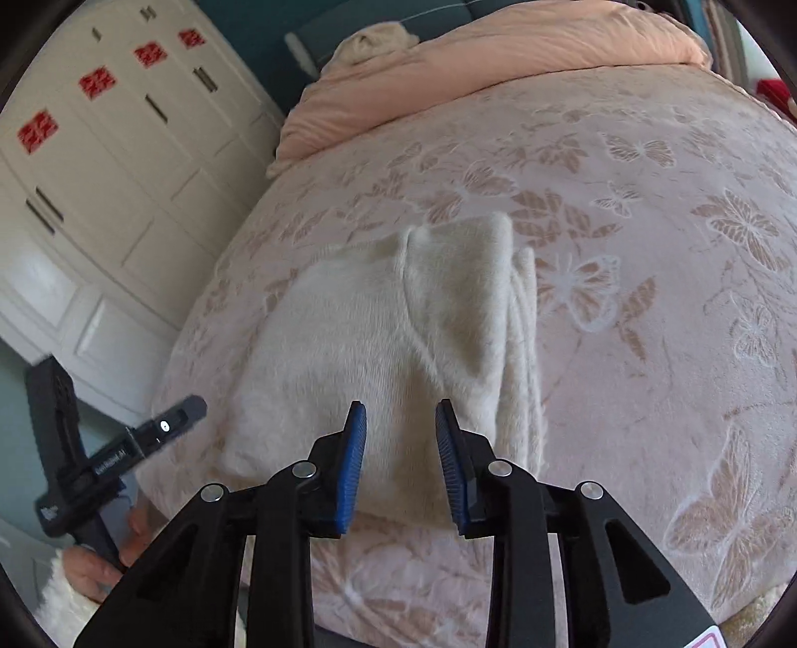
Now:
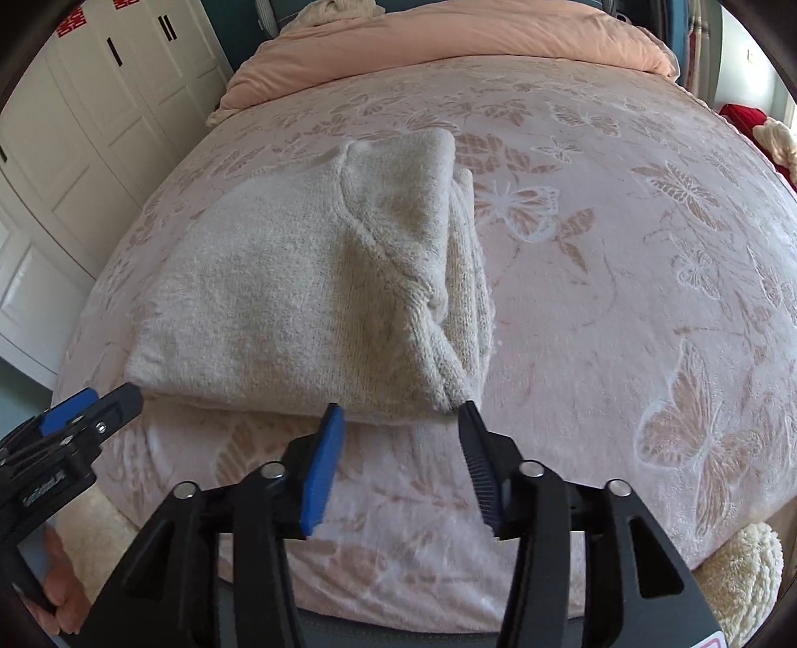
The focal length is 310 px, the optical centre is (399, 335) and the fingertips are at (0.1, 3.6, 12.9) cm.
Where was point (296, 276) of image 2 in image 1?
[368, 401]
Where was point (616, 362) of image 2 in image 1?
[662, 459]
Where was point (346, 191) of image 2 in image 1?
[410, 302]
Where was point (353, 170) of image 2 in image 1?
[415, 273]
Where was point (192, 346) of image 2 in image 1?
[282, 452]
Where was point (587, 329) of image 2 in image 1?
[638, 427]
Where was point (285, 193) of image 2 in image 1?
[352, 298]
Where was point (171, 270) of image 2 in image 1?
[255, 379]
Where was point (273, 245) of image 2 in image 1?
[346, 366]
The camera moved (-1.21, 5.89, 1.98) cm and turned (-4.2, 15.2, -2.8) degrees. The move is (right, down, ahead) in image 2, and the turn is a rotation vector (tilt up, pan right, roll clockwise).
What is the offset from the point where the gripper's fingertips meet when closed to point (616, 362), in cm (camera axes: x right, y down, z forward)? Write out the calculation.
In image 1: (662, 459)
Lens distortion: too large to triangulate
Depth: about 15.9 cm
Right of the camera: about 13.6 cm
Down from the camera: about 1.7 cm
From the fingertips = (right, down, depth) - fingertips = (13.6, 1.7, 15.9) - (0.1, 3.6, 12.9) = (13.5, -1.9, 3.0) cm
Between the fingers? no
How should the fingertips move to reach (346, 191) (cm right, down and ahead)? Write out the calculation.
In image 1: (410, 302)
Lens distortion: too large to triangulate
Depth: about 19.4 cm
Right of the camera: about -3.7 cm
Down from the camera: about -9.9 cm
From the fingertips = (right, down, depth) - fingertips = (-3.7, -9.9, 19.4) - (0.1, 3.6, 12.9) = (-3.8, -13.5, 6.5) cm
Between the fingers? no
